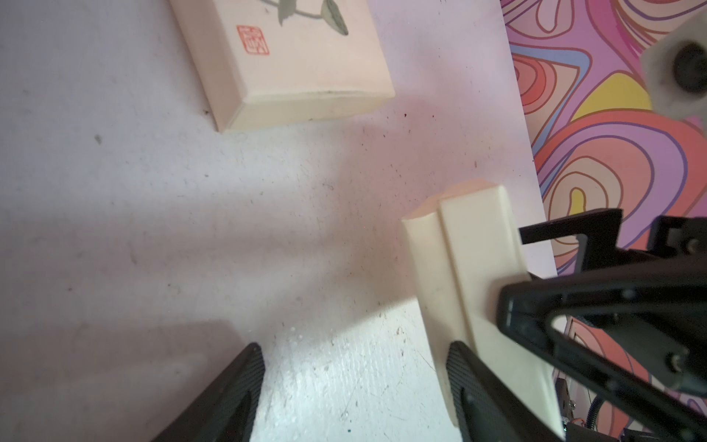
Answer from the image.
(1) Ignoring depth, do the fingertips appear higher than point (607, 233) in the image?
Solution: No
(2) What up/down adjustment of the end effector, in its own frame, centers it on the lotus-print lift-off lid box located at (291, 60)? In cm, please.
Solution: Up 10cm
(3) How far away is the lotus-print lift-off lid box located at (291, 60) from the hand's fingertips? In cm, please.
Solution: Approximately 11cm
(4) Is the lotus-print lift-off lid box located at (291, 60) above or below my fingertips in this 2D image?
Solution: Above
